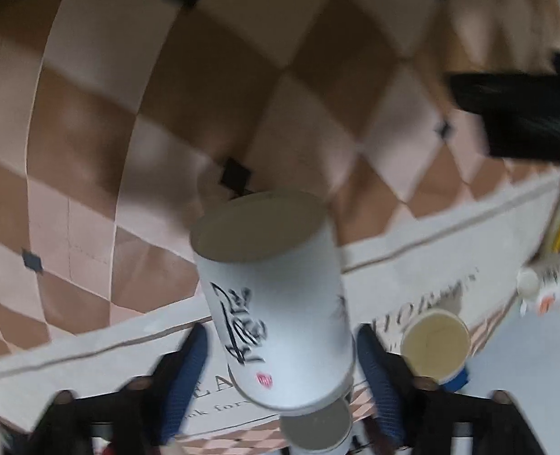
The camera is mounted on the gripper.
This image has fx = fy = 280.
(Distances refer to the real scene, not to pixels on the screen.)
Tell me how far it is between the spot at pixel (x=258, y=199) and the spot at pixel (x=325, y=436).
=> 25.7 cm.
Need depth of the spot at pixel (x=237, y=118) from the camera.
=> 11.6 cm.
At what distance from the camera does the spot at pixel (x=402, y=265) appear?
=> 21.1 cm.
